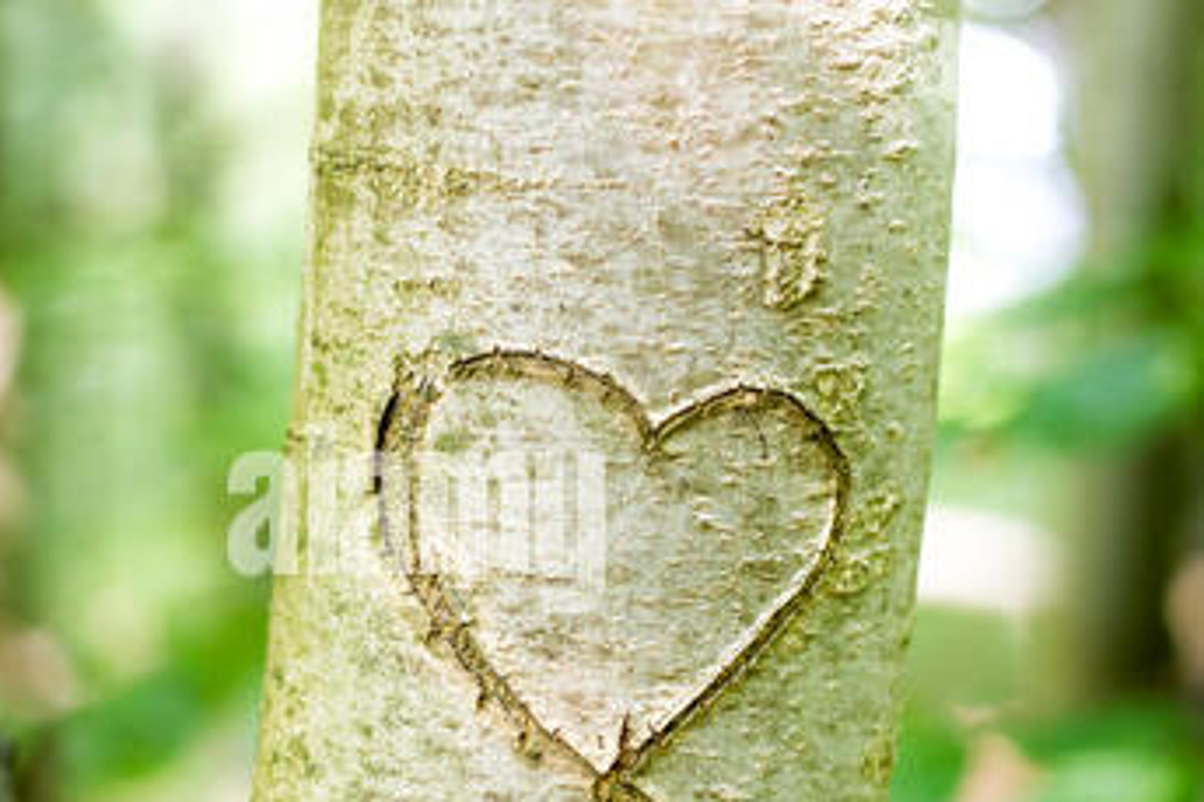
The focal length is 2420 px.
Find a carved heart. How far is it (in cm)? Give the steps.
Location: (614, 558)
Endpoints: (383, 499), (817, 579)
Apparent span = sqrt((817 - 383)**2 + (579 - 499)**2) = 441 px
Actual span ~ 13.0 cm
Distance = focal length * actual span / apparent span = 2420 * 13.0 / 441 = 71.3 cm
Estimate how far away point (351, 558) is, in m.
0.743
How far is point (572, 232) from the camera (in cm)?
69.8
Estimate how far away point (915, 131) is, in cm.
71.0
